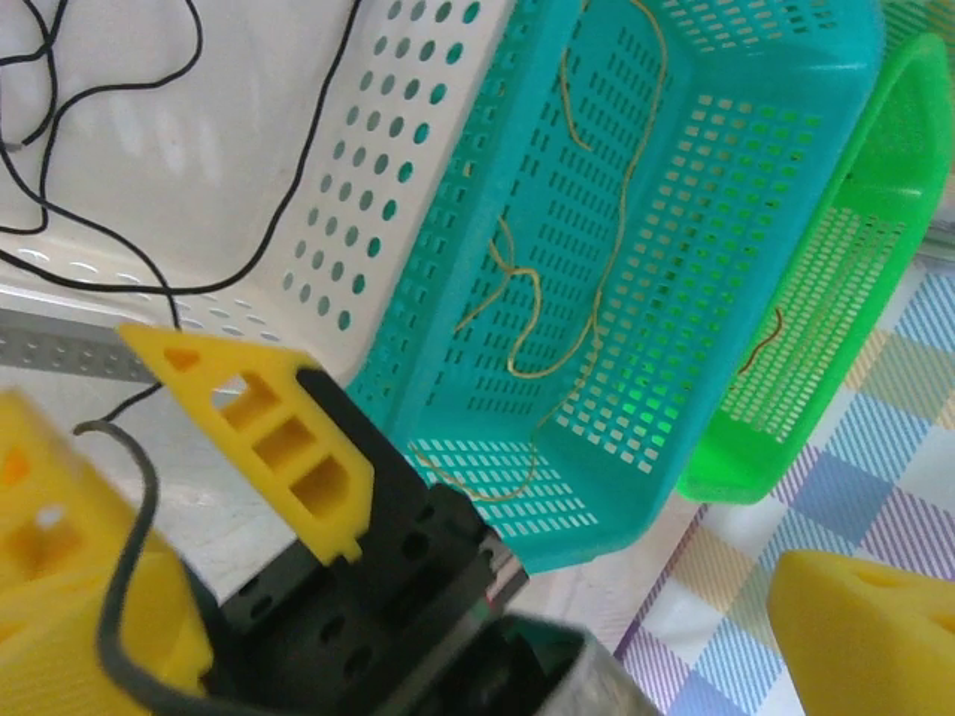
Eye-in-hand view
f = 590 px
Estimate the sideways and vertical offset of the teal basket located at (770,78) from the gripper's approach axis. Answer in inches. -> 7.4 inches right, 2.8 inches up
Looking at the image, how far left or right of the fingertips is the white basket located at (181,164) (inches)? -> 4.4 inches left
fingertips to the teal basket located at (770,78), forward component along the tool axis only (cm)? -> 33.4 centimetres
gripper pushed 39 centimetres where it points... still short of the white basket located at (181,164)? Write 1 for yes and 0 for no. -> 0
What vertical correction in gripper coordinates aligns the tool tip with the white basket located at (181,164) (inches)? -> 1.6 inches up
